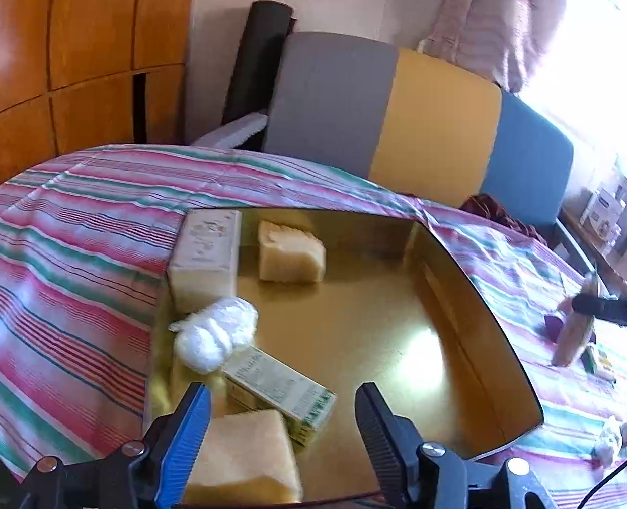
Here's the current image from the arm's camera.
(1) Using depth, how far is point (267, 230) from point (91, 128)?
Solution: about 86.3 cm
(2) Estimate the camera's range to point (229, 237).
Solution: about 26.6 cm
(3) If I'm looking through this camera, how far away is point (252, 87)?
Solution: about 99.2 cm
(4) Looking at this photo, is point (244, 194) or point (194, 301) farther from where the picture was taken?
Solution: point (244, 194)
